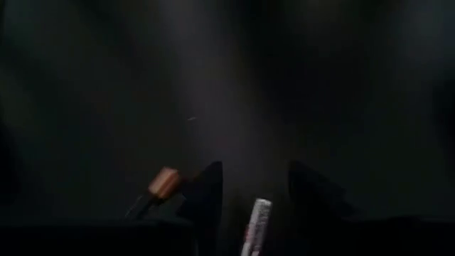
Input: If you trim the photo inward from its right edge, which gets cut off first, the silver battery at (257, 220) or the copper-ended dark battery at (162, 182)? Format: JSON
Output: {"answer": "the silver battery"}
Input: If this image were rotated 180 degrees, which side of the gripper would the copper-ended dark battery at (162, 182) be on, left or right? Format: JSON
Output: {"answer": "right"}
